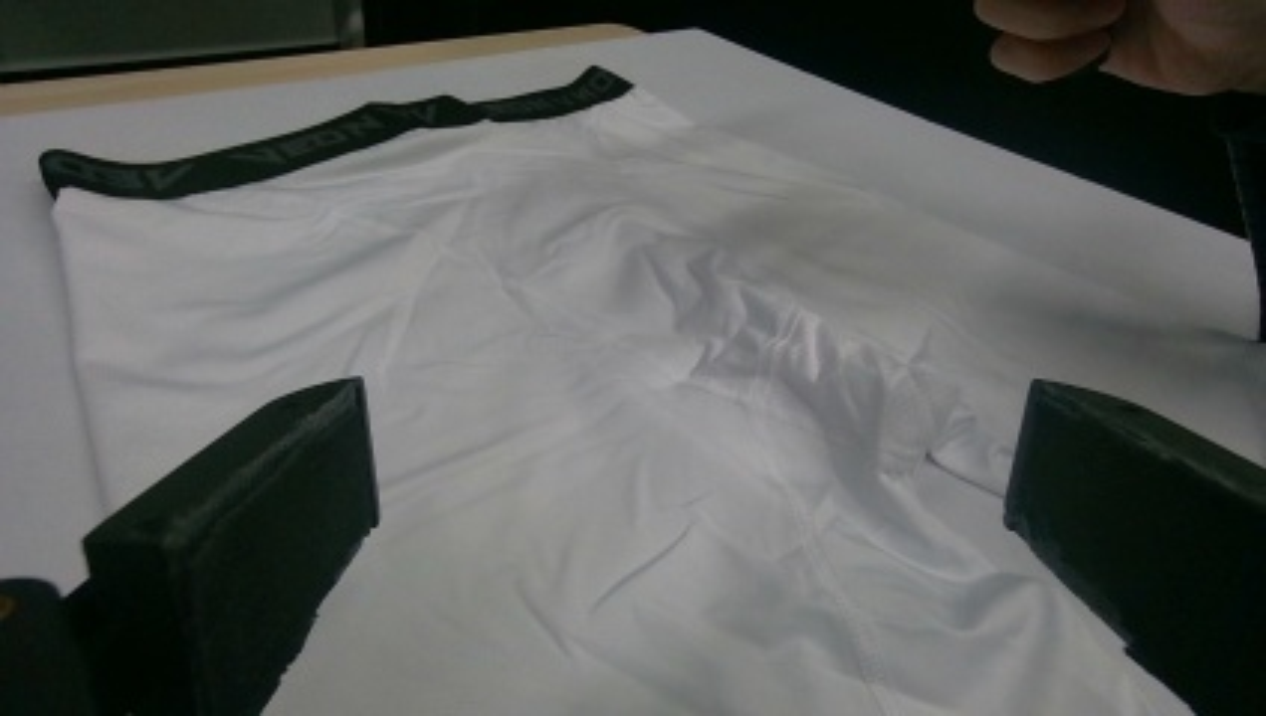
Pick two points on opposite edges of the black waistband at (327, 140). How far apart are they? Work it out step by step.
True size ≈ 30.8 cm
Opposite edges: (45, 184), (615, 97)
Apparent size = sqrt((615 - 45)^2 + (184 - 97)^2) = 577 px
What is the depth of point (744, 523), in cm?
19.2
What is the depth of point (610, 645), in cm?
15.9
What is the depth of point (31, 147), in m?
0.280
